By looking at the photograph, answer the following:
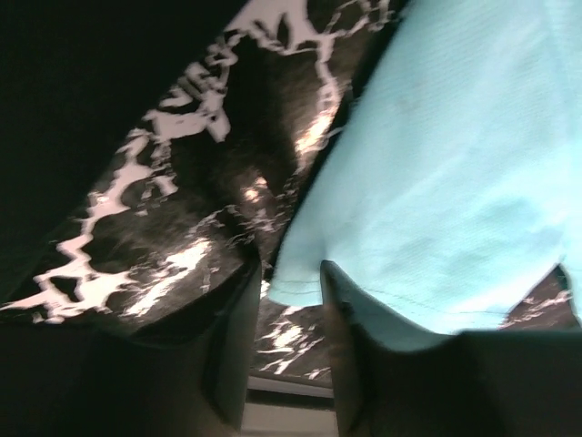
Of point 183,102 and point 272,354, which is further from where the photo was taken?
point 272,354

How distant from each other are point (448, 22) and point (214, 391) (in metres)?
0.11

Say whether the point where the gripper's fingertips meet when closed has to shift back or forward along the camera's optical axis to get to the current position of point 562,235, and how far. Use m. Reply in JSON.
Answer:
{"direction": "forward", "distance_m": 0.020}

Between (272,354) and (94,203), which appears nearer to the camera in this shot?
(94,203)

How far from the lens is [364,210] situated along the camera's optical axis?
5.29 inches

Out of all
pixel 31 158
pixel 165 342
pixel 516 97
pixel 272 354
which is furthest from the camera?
pixel 272 354

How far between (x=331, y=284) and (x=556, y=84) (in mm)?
98

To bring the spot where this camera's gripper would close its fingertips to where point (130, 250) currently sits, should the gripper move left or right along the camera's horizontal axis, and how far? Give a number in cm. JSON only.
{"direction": "left", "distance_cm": 5.7}

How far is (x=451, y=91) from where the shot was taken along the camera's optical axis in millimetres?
106

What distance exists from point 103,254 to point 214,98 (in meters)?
0.07

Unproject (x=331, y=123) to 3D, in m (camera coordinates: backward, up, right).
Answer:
(-0.111, 0.031, 0.012)

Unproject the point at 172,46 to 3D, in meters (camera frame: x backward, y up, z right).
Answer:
(-0.084, 0.042, -0.029)

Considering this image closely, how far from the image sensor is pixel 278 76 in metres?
0.10

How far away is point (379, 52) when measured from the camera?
0.323ft

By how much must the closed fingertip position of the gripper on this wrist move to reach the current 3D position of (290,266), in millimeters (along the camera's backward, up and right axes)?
(-2, 0, 1)

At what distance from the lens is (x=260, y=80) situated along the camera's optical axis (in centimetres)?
9.6

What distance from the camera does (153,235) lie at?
0.12 m

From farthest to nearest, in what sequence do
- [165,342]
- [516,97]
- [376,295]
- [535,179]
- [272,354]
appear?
[272,354] → [376,295] → [535,179] → [516,97] → [165,342]

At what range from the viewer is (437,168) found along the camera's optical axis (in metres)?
0.13

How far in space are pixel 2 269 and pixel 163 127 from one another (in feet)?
0.24

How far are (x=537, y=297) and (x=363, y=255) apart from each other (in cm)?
18.3

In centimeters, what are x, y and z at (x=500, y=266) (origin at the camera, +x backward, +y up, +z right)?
(-16.9, -2.1, 10.0)

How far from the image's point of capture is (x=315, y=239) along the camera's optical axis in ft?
0.47

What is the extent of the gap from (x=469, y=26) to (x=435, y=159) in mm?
42

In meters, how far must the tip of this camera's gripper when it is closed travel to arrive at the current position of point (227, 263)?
0.03

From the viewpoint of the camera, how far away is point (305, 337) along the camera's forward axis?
0.686 ft
